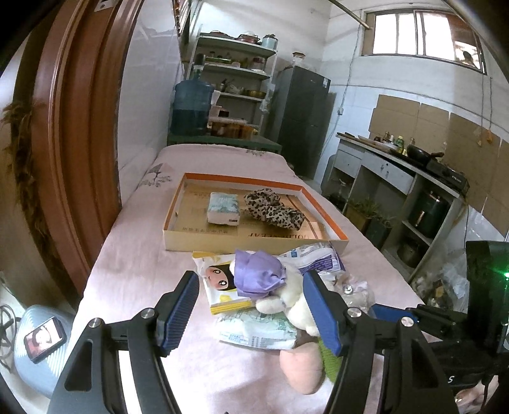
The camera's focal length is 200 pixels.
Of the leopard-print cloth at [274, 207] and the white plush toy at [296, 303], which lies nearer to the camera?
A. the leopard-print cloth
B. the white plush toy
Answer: B
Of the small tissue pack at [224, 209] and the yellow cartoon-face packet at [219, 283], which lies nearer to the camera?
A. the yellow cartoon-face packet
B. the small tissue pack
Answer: A
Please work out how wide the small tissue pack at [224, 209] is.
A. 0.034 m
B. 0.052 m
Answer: B
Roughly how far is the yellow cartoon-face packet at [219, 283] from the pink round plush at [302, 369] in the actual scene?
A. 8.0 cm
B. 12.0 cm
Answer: B
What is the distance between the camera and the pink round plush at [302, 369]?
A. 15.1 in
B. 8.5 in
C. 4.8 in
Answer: C
